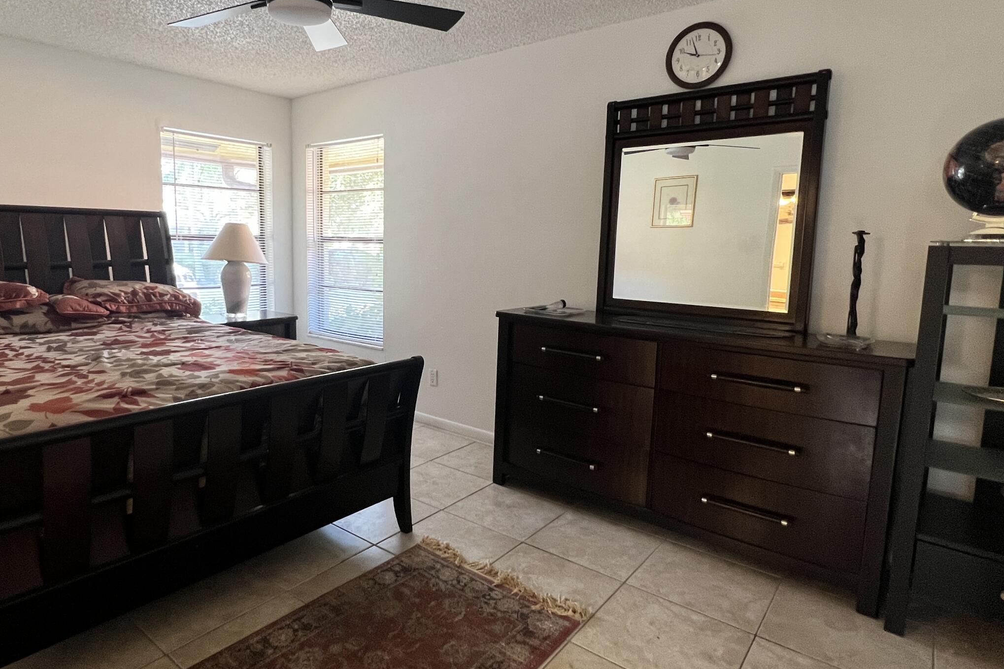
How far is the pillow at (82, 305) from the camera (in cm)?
337.1
